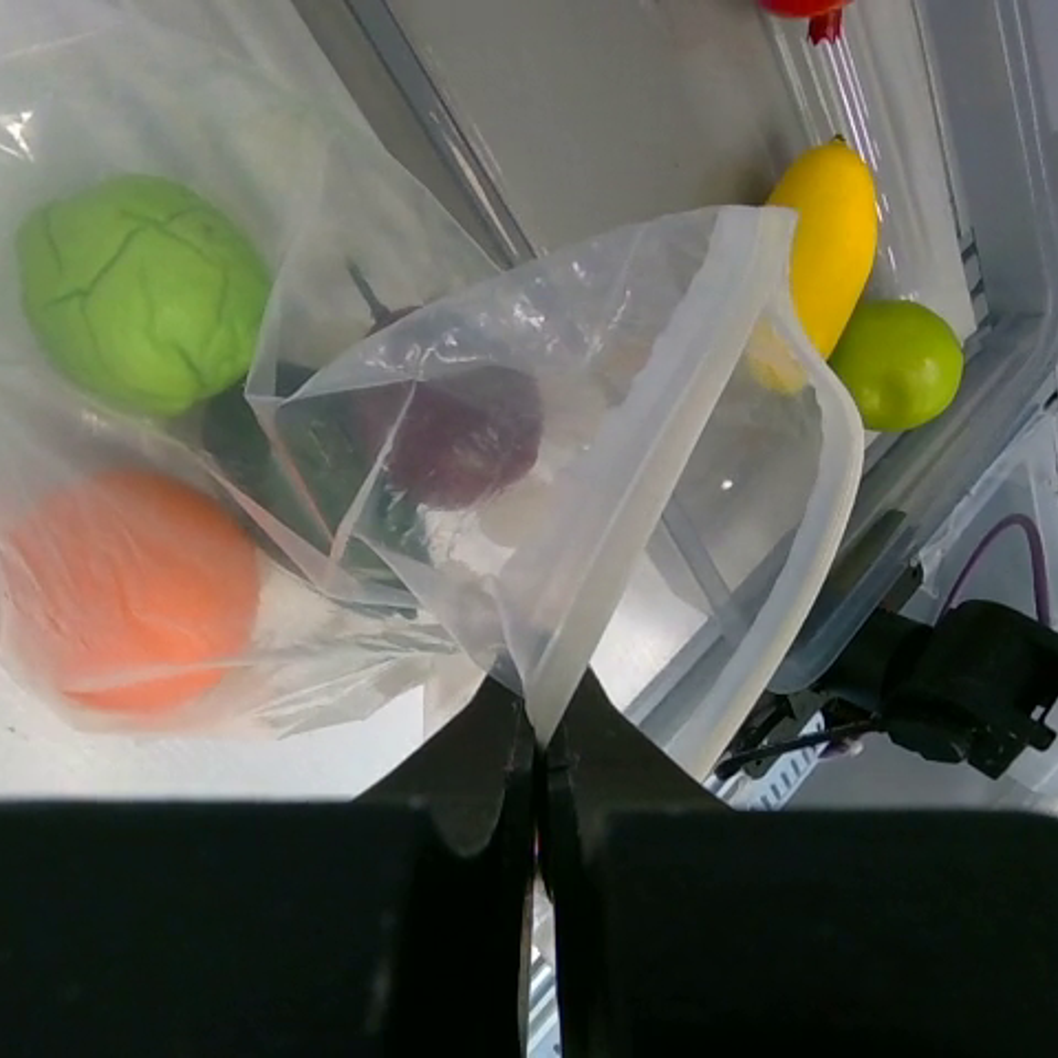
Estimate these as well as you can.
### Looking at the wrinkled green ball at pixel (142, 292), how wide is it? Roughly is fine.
about 0.07 meters

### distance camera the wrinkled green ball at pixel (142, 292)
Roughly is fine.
about 0.26 meters

